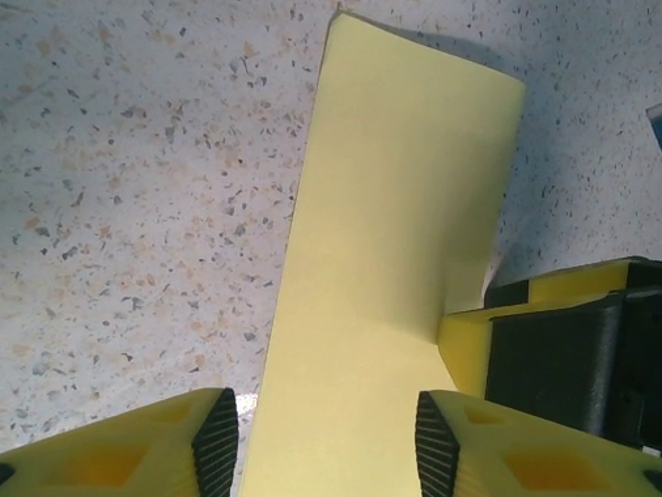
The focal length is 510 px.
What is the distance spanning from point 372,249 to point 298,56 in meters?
0.073

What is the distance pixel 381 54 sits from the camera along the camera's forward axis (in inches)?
6.96

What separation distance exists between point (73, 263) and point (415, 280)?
0.422 feet

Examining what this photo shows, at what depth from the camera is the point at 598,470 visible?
0.064 meters

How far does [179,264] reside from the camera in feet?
0.476

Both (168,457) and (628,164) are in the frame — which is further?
(628,164)

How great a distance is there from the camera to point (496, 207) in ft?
0.781

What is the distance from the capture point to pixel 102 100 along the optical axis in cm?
12.3

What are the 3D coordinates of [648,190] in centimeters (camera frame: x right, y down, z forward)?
(21.5, -4.0, 34.6)

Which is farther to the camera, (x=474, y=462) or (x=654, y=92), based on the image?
(x=654, y=92)

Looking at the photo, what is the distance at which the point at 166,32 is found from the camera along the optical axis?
130 mm

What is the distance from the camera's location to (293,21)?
15.3cm

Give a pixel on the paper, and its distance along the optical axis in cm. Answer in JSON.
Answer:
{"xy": [385, 254], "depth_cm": 19.2}

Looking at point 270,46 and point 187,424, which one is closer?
point 187,424

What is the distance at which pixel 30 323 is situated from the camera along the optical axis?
123 millimetres

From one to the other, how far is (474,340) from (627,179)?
0.214m

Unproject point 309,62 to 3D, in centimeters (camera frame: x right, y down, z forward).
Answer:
(-0.7, -5.9, 15.9)

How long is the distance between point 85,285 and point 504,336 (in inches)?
4.98
